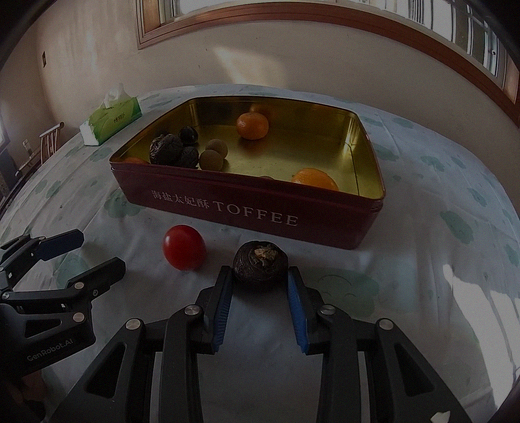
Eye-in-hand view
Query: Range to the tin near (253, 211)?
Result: 5.4 inches
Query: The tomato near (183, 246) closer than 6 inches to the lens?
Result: yes
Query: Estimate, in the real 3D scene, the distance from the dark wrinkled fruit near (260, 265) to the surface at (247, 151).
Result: 6.2 inches
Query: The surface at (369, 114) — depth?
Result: 13.4 inches
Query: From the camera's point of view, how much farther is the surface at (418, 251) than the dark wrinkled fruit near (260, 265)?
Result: 0.9 inches
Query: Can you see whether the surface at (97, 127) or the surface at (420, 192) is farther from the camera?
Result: the surface at (97, 127)
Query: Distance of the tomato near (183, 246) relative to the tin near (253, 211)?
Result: 2.1 inches
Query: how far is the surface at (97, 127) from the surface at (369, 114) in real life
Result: 22.3 inches
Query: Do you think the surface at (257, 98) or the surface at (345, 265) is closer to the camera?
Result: the surface at (345, 265)
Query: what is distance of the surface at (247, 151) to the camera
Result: 8.9 inches
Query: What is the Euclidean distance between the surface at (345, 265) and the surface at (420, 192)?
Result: 6.1 inches
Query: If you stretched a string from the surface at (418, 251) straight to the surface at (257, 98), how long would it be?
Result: 10.2 inches
